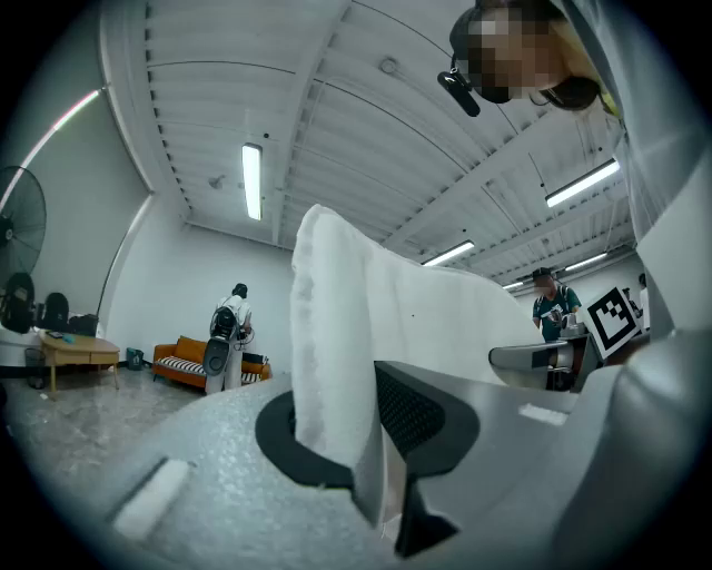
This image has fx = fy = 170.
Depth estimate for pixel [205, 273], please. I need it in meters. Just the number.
2.46
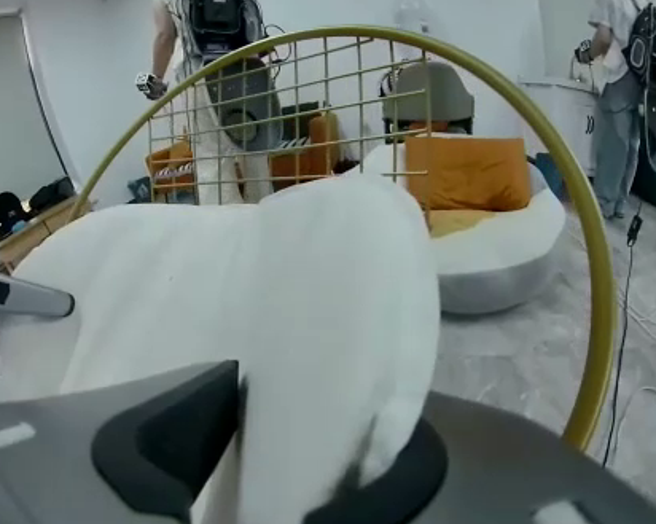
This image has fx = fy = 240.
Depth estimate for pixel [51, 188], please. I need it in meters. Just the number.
1.33
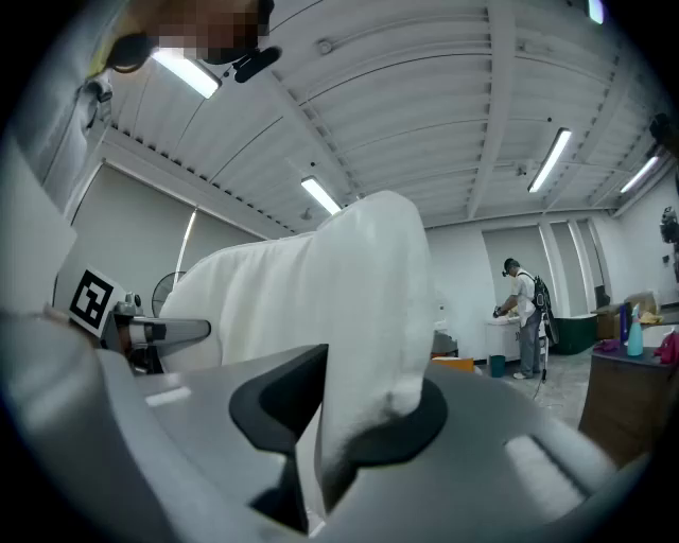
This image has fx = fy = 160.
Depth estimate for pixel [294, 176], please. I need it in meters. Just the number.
2.10
